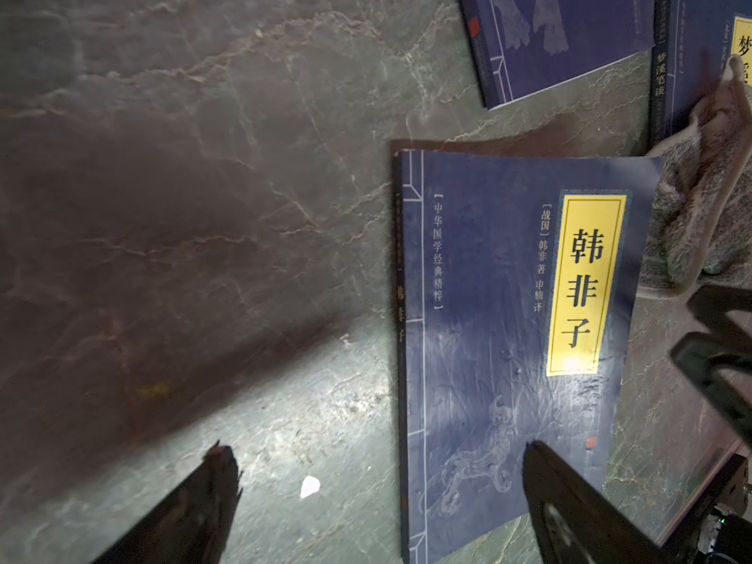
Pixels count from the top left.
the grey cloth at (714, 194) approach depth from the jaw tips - 15.5 cm.
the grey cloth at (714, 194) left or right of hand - Right.
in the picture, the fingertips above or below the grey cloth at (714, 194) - Below.
